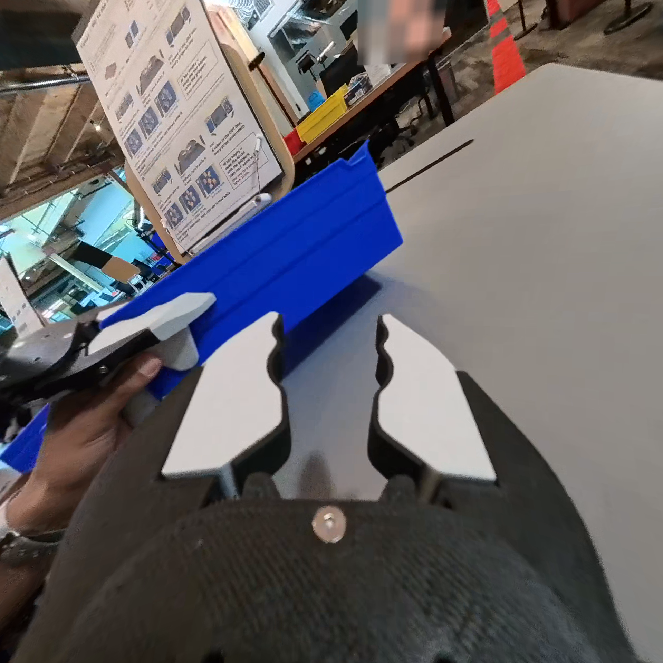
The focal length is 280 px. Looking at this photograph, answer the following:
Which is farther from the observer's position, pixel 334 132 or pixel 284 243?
pixel 334 132

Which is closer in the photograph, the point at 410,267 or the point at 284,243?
the point at 284,243

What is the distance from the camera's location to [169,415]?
0.07 metres

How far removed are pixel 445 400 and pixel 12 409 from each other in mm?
283

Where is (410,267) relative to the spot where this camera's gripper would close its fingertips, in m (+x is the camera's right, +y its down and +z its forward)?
(0.095, -0.070, 0.188)

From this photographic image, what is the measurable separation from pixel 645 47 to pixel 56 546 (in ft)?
10.28

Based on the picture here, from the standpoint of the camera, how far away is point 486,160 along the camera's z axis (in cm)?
39.6

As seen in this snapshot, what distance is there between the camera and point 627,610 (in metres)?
0.10

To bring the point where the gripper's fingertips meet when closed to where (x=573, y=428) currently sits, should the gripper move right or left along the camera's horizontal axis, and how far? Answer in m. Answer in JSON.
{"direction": "right", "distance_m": 0.128}

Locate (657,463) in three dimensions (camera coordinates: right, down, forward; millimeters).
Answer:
(143, 58, 122)

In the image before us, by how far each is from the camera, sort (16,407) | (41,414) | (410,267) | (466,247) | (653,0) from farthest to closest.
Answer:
(653,0), (41,414), (410,267), (466,247), (16,407)

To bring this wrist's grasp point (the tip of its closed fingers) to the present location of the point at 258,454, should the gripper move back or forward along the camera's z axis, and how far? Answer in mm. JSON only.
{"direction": "back", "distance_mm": 78}

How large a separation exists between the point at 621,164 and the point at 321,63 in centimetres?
579.5

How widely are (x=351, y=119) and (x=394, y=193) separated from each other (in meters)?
1.47

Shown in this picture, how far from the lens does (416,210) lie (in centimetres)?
42.3

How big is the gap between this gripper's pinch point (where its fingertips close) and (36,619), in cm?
12.4

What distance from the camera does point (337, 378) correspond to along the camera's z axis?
28.1 centimetres

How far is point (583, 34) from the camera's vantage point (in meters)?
2.35

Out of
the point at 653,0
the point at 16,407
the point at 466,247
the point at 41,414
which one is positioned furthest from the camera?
the point at 653,0

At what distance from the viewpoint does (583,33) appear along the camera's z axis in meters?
2.36

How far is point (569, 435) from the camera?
146 millimetres

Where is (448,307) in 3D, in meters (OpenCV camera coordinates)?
(0.107, -0.022, 0.255)

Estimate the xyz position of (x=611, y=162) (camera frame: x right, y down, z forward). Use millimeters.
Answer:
(255, -155, 254)

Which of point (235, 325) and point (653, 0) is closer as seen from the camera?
point (235, 325)

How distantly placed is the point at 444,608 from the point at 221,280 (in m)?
0.24

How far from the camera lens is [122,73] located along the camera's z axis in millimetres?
502

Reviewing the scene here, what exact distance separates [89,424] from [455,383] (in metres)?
0.26
